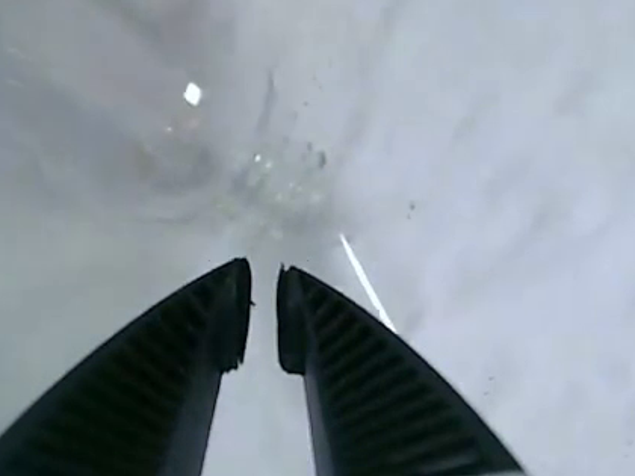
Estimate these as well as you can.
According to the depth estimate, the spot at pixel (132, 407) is 10 cm from the camera.
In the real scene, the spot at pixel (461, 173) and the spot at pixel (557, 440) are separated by 7 cm, point to point.
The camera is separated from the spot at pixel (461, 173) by 16 cm.
